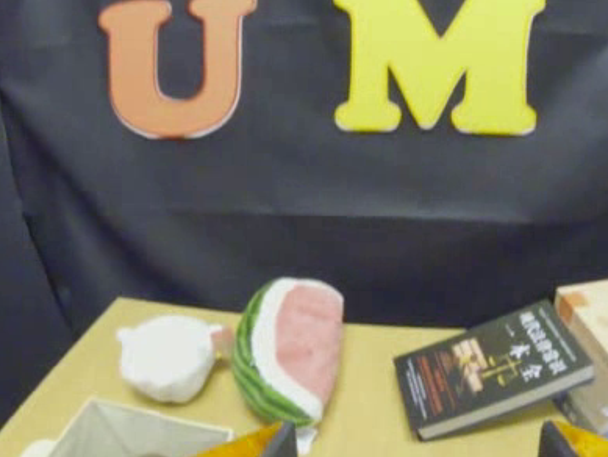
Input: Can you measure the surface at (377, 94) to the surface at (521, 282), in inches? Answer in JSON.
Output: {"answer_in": 19.4}
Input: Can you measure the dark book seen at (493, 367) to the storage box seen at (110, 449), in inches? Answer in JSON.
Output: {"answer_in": 20.8}
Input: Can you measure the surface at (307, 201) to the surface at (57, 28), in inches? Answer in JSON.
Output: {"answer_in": 27.4}
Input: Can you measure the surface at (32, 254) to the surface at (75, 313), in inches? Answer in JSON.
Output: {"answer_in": 8.3}
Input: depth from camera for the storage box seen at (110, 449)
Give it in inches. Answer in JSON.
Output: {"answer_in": 21.4}
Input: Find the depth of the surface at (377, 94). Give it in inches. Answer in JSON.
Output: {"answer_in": 33.2}
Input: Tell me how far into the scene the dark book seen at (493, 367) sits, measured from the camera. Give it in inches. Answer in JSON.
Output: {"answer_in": 24.8}
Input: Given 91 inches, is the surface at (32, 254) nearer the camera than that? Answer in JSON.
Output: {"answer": true}
